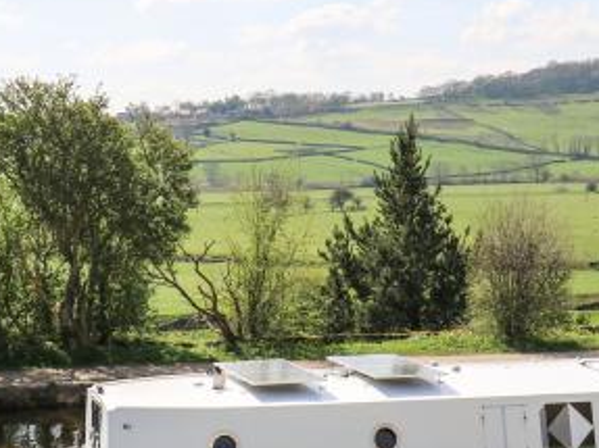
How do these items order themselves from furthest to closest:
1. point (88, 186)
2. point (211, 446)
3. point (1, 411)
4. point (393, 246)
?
point (393, 246) → point (88, 186) → point (1, 411) → point (211, 446)

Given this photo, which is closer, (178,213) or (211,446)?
(211,446)

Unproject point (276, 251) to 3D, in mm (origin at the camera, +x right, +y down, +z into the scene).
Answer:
(-642, 747, 32548)

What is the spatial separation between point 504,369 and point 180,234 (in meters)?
14.9

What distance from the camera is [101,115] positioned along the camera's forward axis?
28.3 metres

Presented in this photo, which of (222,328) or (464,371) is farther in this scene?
(222,328)

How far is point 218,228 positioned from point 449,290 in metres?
36.5

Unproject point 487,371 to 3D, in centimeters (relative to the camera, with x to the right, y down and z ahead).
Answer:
(248, 197, 1602)

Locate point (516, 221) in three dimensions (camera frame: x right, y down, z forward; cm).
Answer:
(547, -4, 3075)

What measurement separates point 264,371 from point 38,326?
15.0 m

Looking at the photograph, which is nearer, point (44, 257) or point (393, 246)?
point (44, 257)

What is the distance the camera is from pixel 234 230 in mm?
34902

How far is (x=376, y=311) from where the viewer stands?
134 feet

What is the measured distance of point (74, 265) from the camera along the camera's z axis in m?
28.4

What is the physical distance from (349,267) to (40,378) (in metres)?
20.8

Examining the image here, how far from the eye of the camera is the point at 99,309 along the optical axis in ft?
96.5

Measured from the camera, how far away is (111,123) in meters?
28.5

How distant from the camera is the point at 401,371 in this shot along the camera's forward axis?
15.6 metres

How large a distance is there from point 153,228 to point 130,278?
1448 millimetres

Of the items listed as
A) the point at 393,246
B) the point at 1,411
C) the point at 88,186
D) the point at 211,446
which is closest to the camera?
the point at 211,446

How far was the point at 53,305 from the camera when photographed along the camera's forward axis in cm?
2934

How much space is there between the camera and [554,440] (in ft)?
49.6

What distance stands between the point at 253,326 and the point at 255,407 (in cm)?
1797
